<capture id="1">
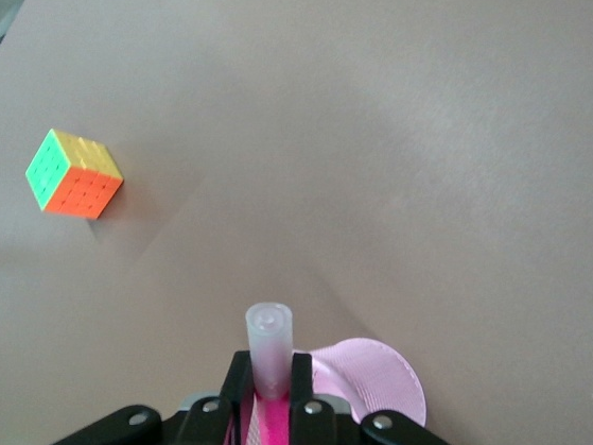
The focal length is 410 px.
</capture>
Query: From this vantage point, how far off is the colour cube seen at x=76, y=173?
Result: 0.39 metres.
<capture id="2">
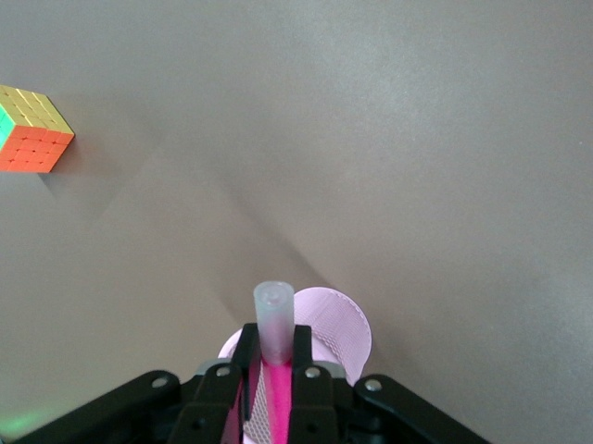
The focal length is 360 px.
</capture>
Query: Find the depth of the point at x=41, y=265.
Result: 0.41 metres.
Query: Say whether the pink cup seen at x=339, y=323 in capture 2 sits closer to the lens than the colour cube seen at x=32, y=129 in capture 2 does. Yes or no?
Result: Yes.
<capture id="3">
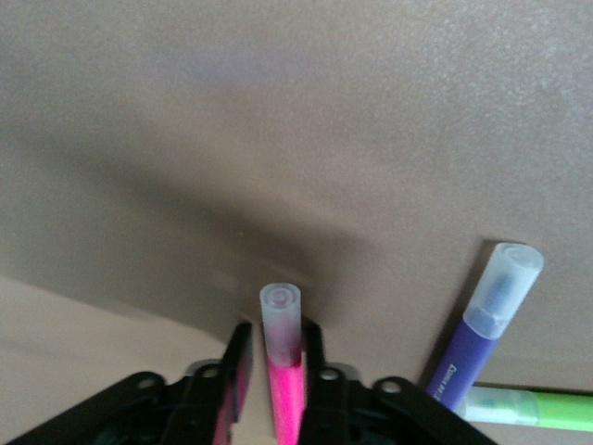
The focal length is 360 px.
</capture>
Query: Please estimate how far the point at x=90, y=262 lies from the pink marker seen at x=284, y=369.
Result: 0.09 metres.
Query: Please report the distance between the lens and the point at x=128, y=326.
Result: 0.16 metres.
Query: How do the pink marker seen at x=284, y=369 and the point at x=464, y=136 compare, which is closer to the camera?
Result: The point at x=464, y=136.
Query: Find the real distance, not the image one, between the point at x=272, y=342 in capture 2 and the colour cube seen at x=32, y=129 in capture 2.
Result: 0.33 metres.
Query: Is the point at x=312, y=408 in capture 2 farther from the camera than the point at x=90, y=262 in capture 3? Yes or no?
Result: No.
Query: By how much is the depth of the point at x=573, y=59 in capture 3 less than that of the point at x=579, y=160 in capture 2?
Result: 0.14 metres.
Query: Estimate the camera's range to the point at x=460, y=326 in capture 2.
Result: 0.27 metres.
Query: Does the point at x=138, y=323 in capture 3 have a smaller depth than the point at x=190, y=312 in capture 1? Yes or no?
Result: Yes.
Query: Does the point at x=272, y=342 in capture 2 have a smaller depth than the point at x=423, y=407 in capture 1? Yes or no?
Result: Yes.
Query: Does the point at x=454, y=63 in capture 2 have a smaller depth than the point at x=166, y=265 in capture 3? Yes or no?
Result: No.
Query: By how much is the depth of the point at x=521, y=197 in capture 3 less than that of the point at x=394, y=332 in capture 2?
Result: 0.17 metres.
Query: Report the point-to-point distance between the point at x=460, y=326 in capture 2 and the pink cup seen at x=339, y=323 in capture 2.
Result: 0.10 metres.
